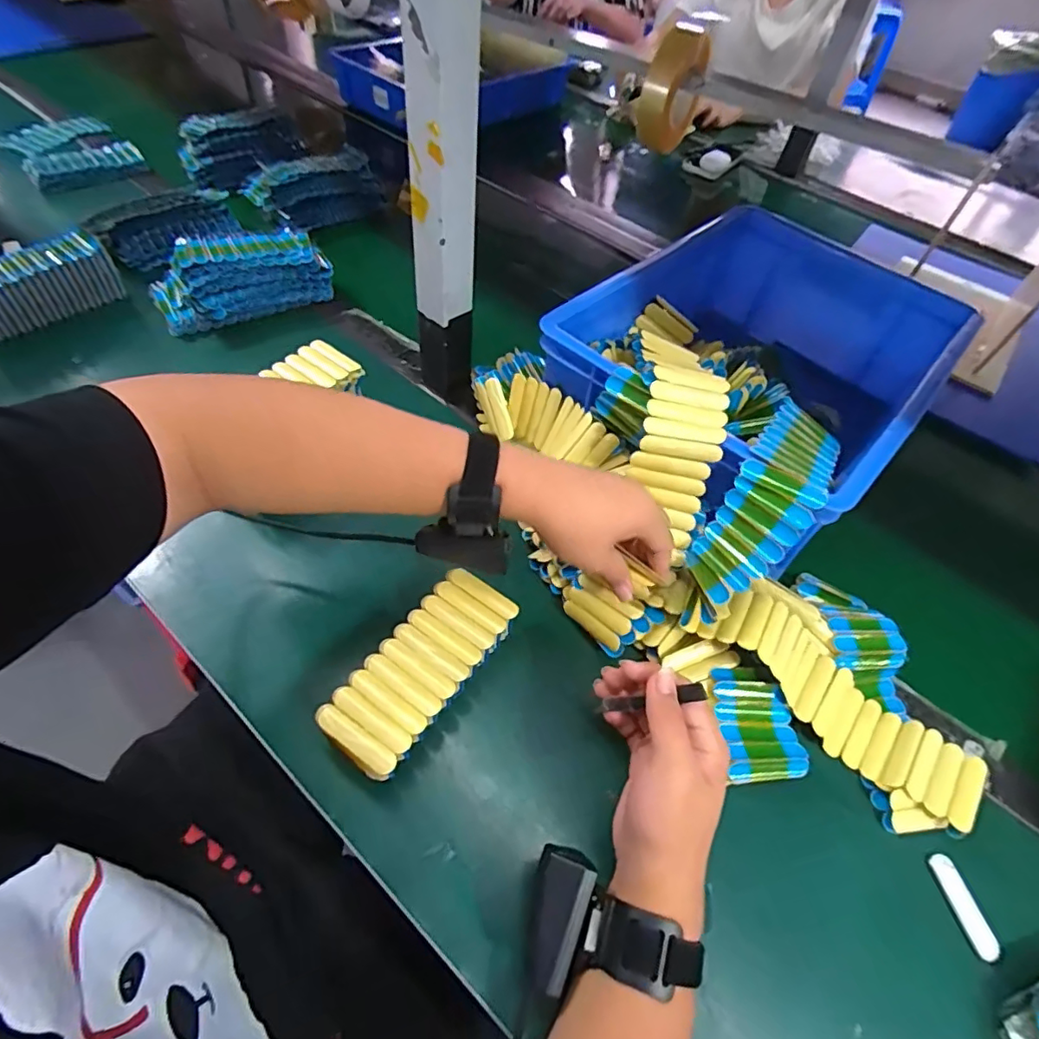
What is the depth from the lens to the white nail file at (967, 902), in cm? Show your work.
Opposite edges: (933, 853), (995, 962)
Real size across the line of sight ≈ 8.8 cm
Size in pixels = √((995 - 933)² + (962 - 853)²) = 125 px
Focal length ≈ 560 px
Distance from the camera = focal length × real size / size in pixels = 560 × 8.8 / 125 = 39.4 cm
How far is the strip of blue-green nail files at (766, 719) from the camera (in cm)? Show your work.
Opposite edges: (746, 668), (772, 781)
Real size across the line of sight ≈ 9.0 cm
Size in pixels = √((772 - 746)² + (781 - 668)²) = 116 px
Distance from the camera = focal length × real size / size in pixels = 560 × 9.0 / 116 = 43.4 cm
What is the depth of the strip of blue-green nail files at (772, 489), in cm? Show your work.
Opposite edges: (819, 423), (710, 605)
Real size across the line of sight ≈ 16.9 cm
Size in pixels = √((819 - 710)² + (605 - 423)²) = 212 px
Distance from the camera = focal length × real size / size in pixels = 560 × 16.9 / 212 = 44.6 cm
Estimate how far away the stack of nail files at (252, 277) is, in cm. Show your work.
Opposite edges: (153, 303), (326, 258)
Real size across the line of sight ≈ 22.1 cm
Size in pixels = √((326 - 153)² + (303 - 258)²) = 179 px
Distance from the camera = focal length × real size / size in pixels = 560 × 22.1 / 179 = 69.1 cm
